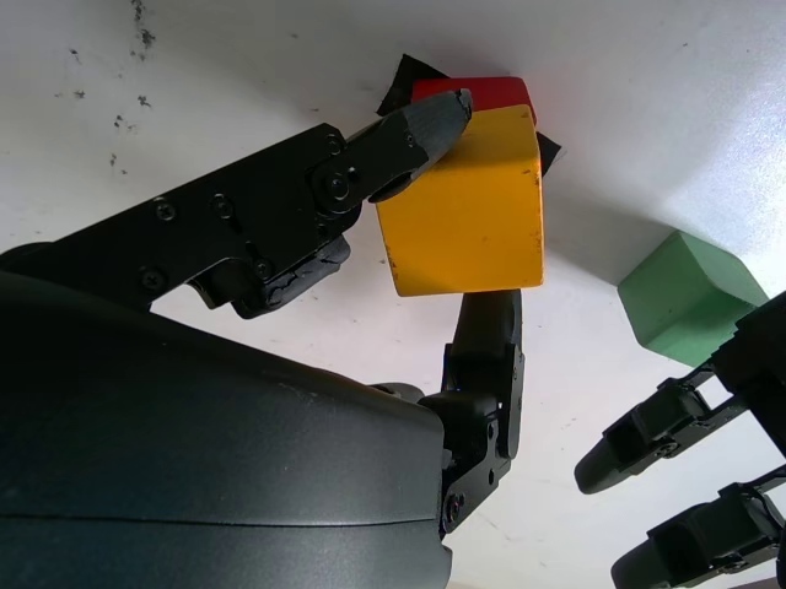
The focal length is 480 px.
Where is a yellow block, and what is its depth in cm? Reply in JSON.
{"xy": [462, 232], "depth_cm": 13.5}
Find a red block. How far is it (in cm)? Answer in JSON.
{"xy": [493, 92], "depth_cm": 19.6}
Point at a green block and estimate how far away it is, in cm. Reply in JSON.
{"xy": [685, 295], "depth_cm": 23.3}
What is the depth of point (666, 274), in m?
0.249
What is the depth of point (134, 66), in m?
0.215
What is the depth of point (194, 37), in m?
0.205
